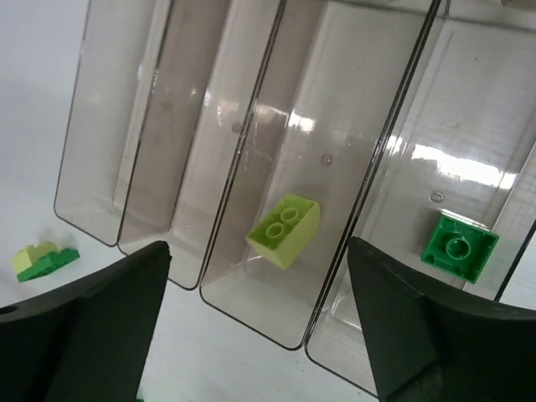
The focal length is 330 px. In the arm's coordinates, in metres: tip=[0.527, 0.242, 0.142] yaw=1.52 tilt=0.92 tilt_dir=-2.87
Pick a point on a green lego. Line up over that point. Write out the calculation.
Green lego: at (286, 230)
Spot straight below the gripper: (316, 226)
Error right in the picture ~ -0.016 m
Error up in the picture ~ -0.002 m
Picture right, in the arm's axes = (cos(yaw), sin(yaw)) = (cos(1.52), sin(1.52)) = (0.051, 0.999)
Picture up, in the arm's axes = (-sin(yaw), cos(yaw)) = (-0.999, 0.051)
Move = error right * picture right + error up * picture up = -0.016 * (0.051, 0.999) + (-0.002) * (-0.999, 0.051) = (0.001, -0.016) m
Goal = tip + move = (0.527, 0.242) + (0.001, -0.016) = (0.528, 0.226) m
Length of the move = sqrt(0.001**2 + (-0.016)**2) = 0.016 m
Lined up before moving (within 0.02 m)? 0.016 < 0.02, so yes
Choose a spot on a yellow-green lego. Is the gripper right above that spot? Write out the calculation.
Yellow-green lego: at (30, 255)
Spot straight below the gripper: (316, 226)
Error right in the picture ~ -0.307 m
Error up in the picture ~ -0.038 m
Picture right, in the arm's axes = (cos(yaw), sin(yaw)) = (cos(1.52), sin(1.52)) = (0.051, 0.999)
Picture up, in the arm's axes = (-sin(yaw), cos(yaw)) = (-0.999, 0.051)
Move = error right * picture right + error up * picture up = -0.307 * (0.051, 0.999) + (-0.038) * (-0.999, 0.051) = (0.022, -0.309) m
Goal = tip + move = (0.527, 0.242) + (0.022, -0.309) = (0.549, -0.067) m
Length of the move = sqrt(0.022**2 + (-0.309)**2) = 0.310 m
Lined up (within 0.02 m)? 0.310 >= 0.02, so no
